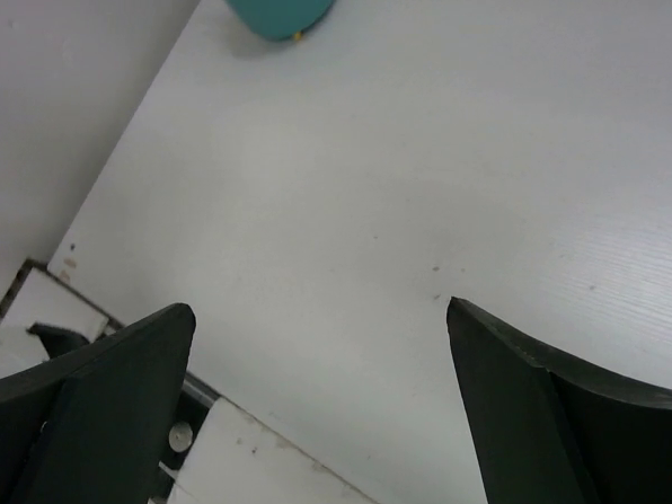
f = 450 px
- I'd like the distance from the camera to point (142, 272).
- Approximately 56.8 centimeters.
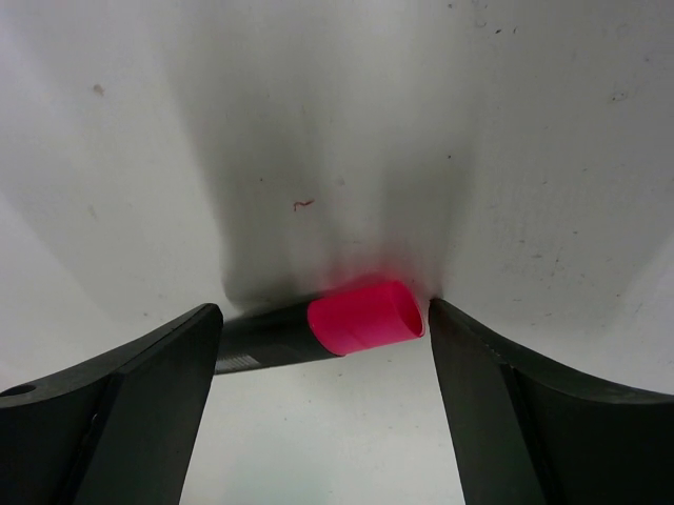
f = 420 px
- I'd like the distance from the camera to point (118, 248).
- Approximately 14.9 centimeters.
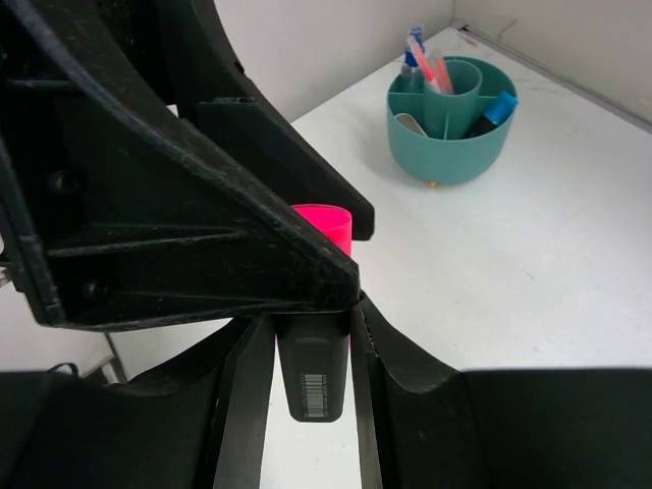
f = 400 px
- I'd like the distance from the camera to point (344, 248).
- Approximately 12.6 centimeters.
